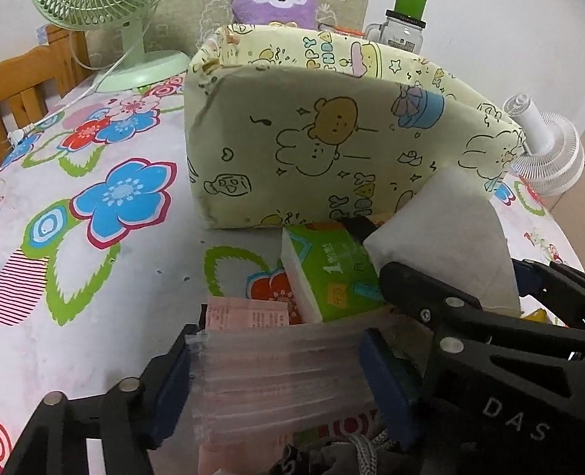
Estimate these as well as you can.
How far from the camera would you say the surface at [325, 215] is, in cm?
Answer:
16.0
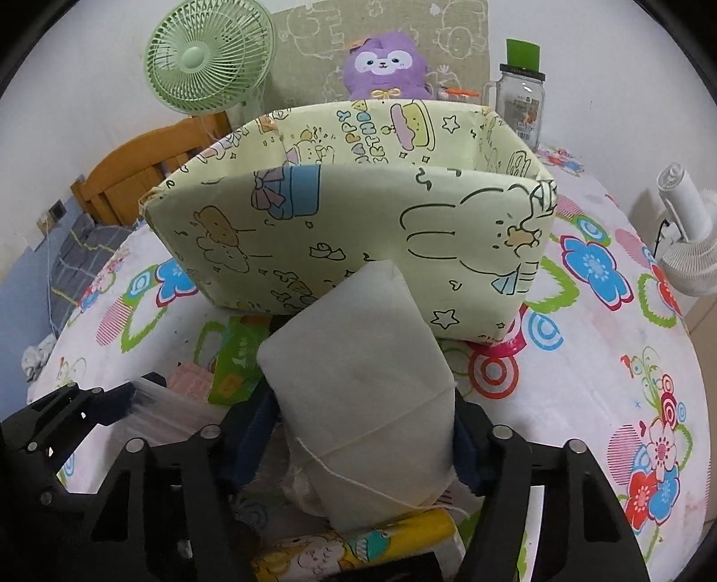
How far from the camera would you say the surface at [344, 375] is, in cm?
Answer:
8.9
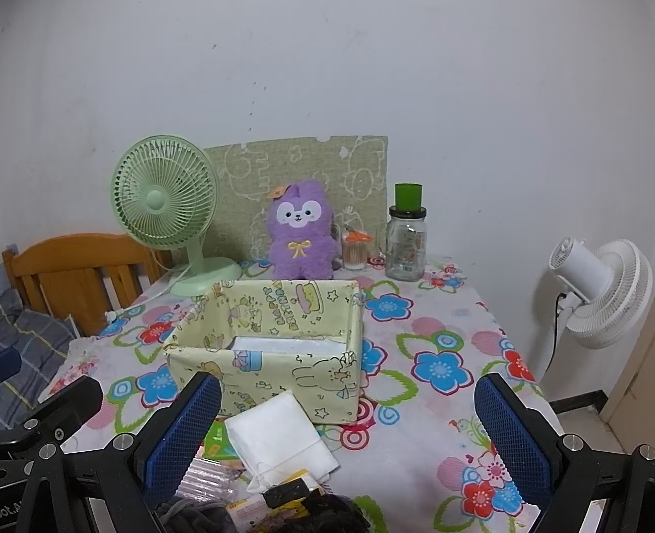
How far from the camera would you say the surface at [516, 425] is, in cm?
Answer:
6.8
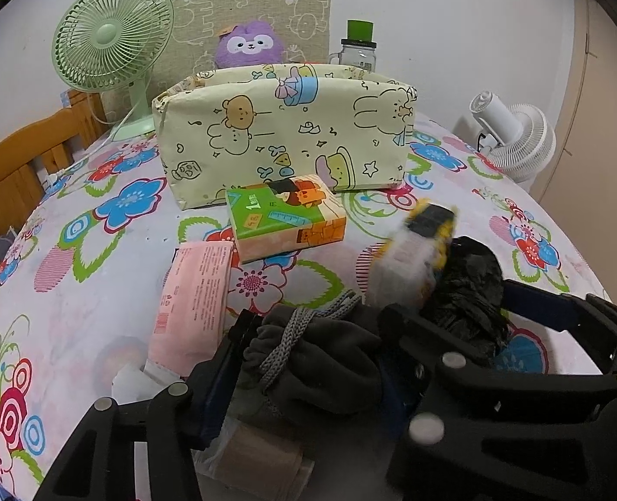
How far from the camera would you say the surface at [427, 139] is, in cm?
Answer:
35.7
